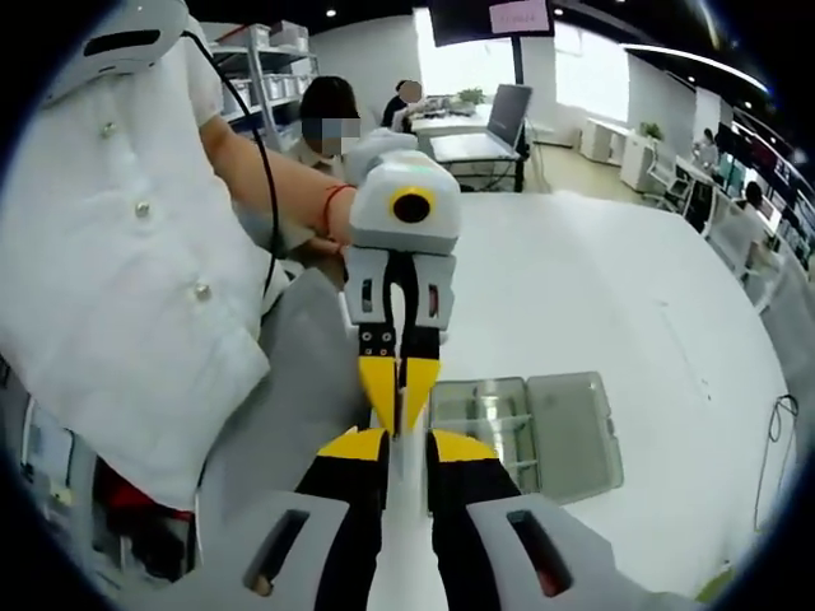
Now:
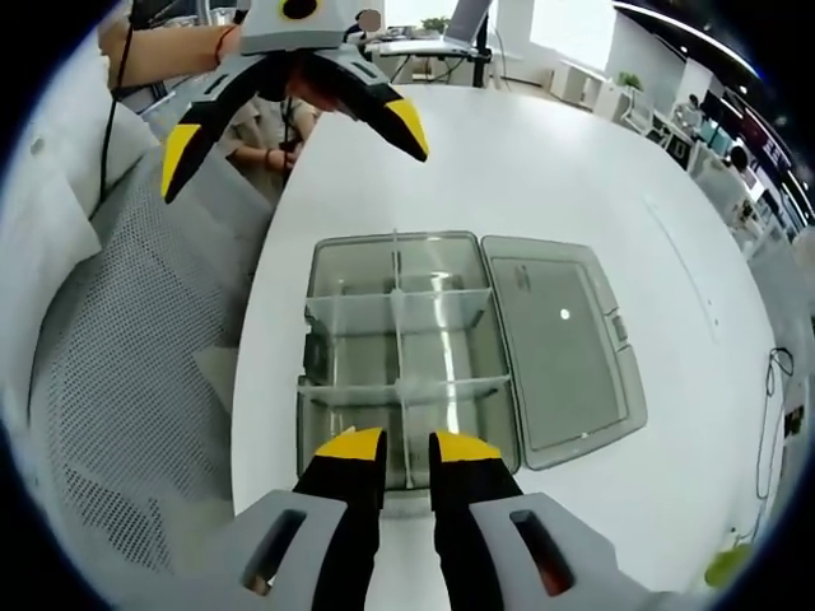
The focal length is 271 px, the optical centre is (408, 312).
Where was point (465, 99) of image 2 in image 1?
[511, 212]
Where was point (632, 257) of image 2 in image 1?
[636, 362]
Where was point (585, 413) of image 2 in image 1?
[581, 478]
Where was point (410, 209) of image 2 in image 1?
[479, 345]
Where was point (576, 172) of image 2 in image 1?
[600, 288]
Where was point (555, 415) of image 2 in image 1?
[563, 480]
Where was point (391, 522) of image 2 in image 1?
hidden
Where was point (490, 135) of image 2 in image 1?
[534, 259]
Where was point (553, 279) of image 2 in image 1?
[569, 398]
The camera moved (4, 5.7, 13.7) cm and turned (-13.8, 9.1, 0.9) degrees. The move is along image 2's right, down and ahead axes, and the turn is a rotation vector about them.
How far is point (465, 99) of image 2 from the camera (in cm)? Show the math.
Match in image 1: (511, 212)
Lens distortion: too large to triangulate
Depth by eye ~ 45.3 cm
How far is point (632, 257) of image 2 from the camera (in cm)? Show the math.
Match in image 1: (636, 362)
Lens distortion: too large to triangulate
Depth by eye ~ 23.9 cm
